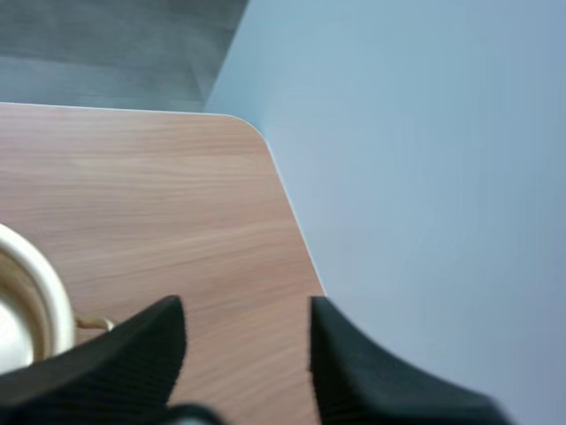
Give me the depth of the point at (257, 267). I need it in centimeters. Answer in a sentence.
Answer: From the look of it, the point at (257, 267) is 34.7 cm from the camera.
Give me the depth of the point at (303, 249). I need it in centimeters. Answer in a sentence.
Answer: From the look of it, the point at (303, 249) is 38.7 cm from the camera.
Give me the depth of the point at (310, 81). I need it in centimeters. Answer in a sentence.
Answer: From the look of it, the point at (310, 81) is 33.5 cm from the camera.
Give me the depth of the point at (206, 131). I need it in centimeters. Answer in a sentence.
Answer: From the look of it, the point at (206, 131) is 39.3 cm from the camera.
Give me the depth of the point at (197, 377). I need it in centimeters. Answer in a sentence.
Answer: From the look of it, the point at (197, 377) is 27.5 cm from the camera.
